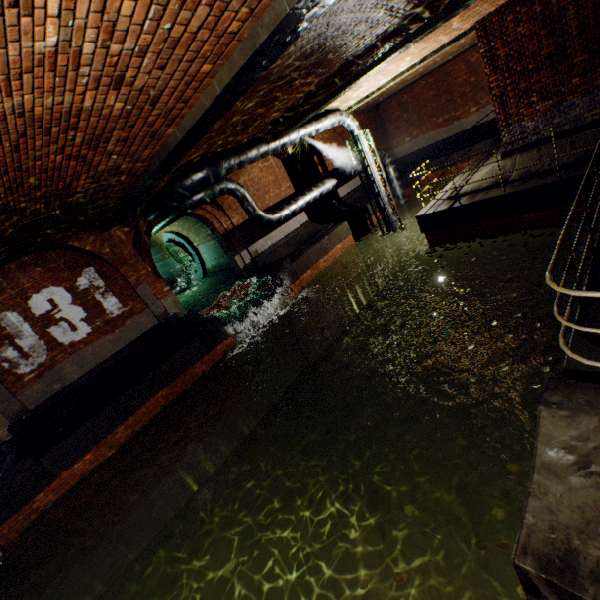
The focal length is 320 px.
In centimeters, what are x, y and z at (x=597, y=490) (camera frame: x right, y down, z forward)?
(234, 150, 254)

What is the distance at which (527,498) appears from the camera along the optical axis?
2746 mm

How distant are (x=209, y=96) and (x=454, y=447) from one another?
10102mm

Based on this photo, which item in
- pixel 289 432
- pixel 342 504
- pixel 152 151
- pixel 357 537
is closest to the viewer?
pixel 152 151

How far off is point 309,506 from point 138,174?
32.3ft

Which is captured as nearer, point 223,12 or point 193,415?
point 223,12

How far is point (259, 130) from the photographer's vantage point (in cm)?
898

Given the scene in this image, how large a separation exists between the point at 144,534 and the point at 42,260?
906 cm

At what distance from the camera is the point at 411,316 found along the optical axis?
15.3 meters

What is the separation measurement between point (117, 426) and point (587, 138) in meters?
15.5

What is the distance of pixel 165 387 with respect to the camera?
10.1 metres

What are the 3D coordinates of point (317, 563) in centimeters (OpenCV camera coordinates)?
(45, 670, 813)

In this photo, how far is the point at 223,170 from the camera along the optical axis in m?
9.30

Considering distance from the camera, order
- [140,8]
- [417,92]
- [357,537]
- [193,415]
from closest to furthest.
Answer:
[140,8] < [357,537] < [193,415] < [417,92]

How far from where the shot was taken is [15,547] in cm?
777

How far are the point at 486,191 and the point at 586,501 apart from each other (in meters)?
9.63

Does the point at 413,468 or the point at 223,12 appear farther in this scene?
the point at 413,468

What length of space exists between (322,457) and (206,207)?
422 inches

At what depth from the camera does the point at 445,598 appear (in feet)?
20.7

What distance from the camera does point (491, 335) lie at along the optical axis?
442 inches

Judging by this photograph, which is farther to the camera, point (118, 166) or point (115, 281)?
point (115, 281)

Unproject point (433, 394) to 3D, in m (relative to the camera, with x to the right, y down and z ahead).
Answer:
(4.58, 3.25, 10.98)

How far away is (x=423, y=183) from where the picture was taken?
2046 cm
